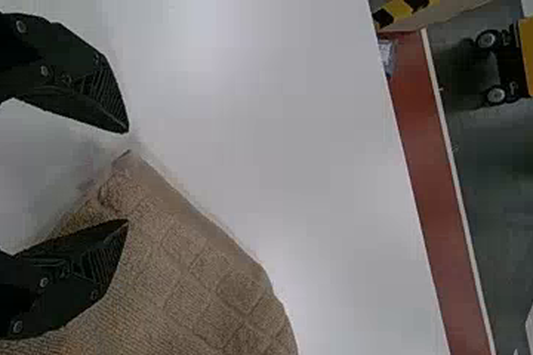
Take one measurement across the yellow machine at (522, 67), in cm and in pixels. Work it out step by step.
Real size: about 69.6 cm
Opposite edges: (514, 24), (528, 96)
Size in the image = sqrt((528 - 514)^2 + (96 - 24)^2) = 73 px
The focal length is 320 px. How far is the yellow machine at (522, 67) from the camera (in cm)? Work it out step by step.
Depth = focal length * real size / size in the image = 320 * 69.6 / 73 = 305.1 cm
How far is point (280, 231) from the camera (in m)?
0.284
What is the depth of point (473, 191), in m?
2.810
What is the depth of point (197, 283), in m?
0.222
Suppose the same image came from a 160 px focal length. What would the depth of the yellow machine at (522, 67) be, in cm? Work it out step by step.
Depth = focal length * real size / size in the image = 160 * 69.6 / 73 = 152.5 cm
